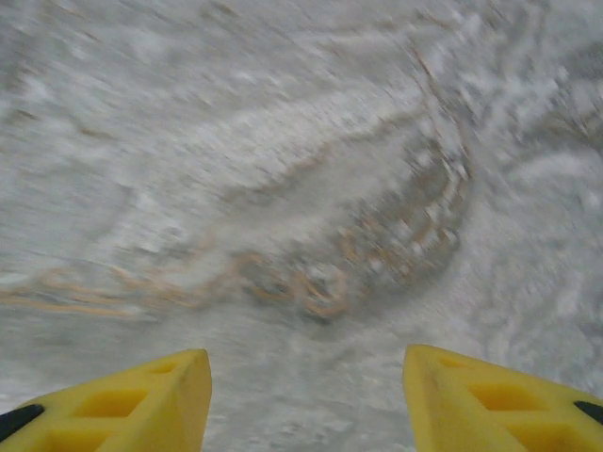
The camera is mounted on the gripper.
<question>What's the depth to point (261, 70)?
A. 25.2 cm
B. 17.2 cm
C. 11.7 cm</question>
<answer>B</answer>
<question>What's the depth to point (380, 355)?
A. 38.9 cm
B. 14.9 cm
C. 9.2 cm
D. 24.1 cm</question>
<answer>B</answer>
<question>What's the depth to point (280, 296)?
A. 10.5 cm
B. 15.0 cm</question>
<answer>B</answer>
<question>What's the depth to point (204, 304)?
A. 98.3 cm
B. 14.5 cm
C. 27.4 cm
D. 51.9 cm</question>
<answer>B</answer>
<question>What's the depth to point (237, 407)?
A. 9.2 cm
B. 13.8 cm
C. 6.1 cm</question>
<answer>B</answer>
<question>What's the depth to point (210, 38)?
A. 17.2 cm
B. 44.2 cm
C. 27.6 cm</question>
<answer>A</answer>
